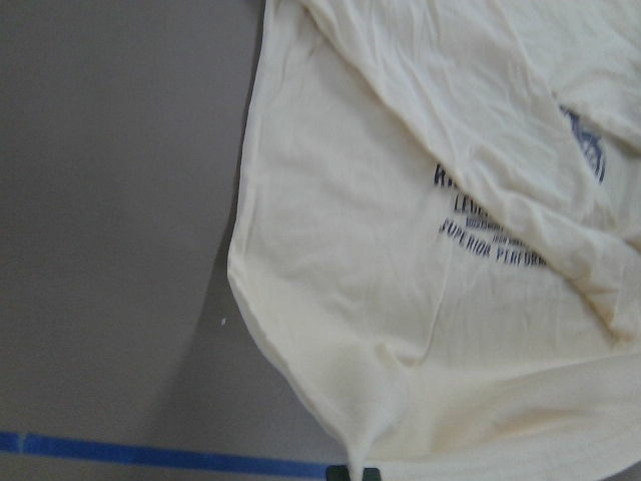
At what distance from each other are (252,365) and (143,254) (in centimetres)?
9.4

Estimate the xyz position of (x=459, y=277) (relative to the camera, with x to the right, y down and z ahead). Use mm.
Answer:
(101, 25, 342)

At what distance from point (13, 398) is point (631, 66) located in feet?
1.684

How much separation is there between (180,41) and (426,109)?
6.54 inches

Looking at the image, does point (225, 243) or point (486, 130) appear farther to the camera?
point (486, 130)

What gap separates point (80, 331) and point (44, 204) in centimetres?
7.1

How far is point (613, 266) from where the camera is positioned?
39.9cm

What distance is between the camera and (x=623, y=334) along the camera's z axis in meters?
0.404

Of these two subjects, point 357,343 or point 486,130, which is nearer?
point 357,343

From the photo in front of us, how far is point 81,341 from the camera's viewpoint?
0.256 meters

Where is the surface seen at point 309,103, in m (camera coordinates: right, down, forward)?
(-0.007, -0.089, 0.298)

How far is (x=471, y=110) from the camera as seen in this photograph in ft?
1.119

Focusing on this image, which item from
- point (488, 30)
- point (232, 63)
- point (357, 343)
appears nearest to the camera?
point (232, 63)

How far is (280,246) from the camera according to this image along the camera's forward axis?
29.3 centimetres

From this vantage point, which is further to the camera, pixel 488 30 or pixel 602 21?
pixel 602 21

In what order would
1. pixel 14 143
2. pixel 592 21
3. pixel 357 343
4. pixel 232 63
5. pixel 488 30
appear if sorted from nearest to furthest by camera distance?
pixel 14 143, pixel 232 63, pixel 357 343, pixel 488 30, pixel 592 21

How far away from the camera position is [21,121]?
0.243m

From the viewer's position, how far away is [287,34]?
291 millimetres

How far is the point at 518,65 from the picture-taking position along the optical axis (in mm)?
350

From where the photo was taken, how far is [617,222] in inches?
15.55

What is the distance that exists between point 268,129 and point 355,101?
63 millimetres

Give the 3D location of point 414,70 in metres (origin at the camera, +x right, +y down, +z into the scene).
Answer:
(0.064, -0.119, 0.322)

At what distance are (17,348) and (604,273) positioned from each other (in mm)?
429
